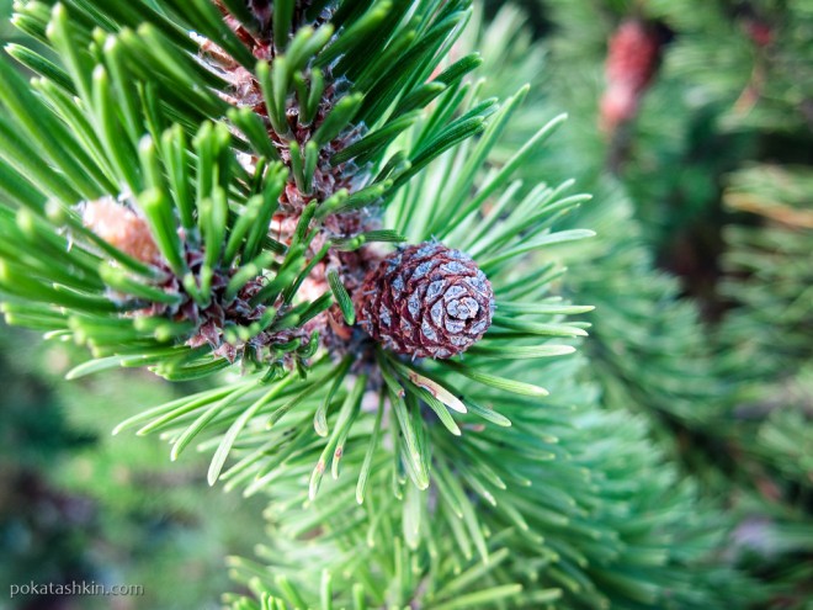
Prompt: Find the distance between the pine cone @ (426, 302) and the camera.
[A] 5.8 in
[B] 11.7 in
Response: [A] 5.8 in

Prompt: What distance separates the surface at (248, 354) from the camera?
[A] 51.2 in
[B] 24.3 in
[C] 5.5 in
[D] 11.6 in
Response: [C] 5.5 in

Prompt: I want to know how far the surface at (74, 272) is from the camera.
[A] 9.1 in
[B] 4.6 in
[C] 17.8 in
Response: [B] 4.6 in

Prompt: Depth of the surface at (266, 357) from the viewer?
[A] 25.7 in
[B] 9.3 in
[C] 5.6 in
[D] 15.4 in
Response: [C] 5.6 in

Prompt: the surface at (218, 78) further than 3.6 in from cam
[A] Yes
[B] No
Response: [A] Yes

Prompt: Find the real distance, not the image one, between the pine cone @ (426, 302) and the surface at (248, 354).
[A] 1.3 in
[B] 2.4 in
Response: [A] 1.3 in

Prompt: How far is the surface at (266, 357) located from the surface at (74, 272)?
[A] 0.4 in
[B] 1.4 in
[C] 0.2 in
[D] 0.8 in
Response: [B] 1.4 in

